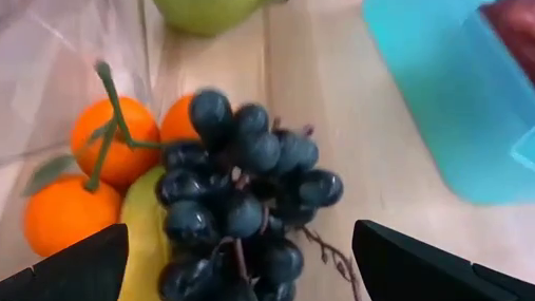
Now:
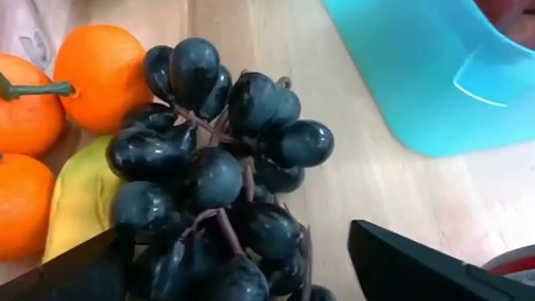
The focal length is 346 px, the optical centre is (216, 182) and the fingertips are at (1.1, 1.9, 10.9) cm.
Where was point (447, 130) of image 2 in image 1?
[496, 185]
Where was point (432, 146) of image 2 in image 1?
[479, 196]
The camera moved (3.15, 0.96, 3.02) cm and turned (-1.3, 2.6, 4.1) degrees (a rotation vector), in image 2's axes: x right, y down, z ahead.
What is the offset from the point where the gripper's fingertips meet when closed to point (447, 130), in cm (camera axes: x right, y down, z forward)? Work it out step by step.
Same point in image 1: (496, 185)
Lens distortion: small
Without the rotation = (496, 185) rotated by (1.3, -2.6, -4.1) degrees = (470, 158)
Shift in y = 158 - 130 = 28 px
Pixels from centre = 158 - 182 = -24 px
Depth = (focal length * move down - pixels from centre * move ahead) / shift = (346 * 0.96 - (-24) * 3.02) / 28 = (332.16 - (-72.48)) / 28 = 404.64 / 28 = 14.5 cm
Right of the camera ≈ 9.9 cm
Down from the camera ≈ -2.2 cm
Offset = (right, down, depth) - fingertips = (9.9, -2.2, 14.5) - (1.1, 1.9, 10.9) = (8.8, -4.1, 3.6) cm
Is that point where the fingertips would close? no
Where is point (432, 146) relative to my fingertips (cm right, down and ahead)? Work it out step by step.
Same point in image 1: (479, 196)
Lens distortion: small
Without the rotation = (479, 196) rotated by (1.3, -2.6, -4.1) degrees = (455, 170)
Shift in y = 170 - 146 = 24 px
Pixels from centre = 170 - 182 = -12 px
Depth = (focal length * move down - pixels from centre * move ahead) / shift = (346 * 0.96 - (-12) * 3.02) / 24 = (332.16 - (-36.24)) / 24 = 368.4 / 24 = 15.3 cm
Right of the camera = (x - centre x) * depth / focal length = (432 - 216) * 15.3 / 346 = 9.6 cm
Down from the camera = (y - centre y) * depth / focal length = (146 - 182) * 15.3 / 346 = -1.6 cm
Offset = (right, down, depth) - fingertips = (9.6, -1.6, 15.3) - (1.1, 1.9, 10.9) = (8.5, -3.5, 4.4) cm
Is that point where the fingertips would close? no
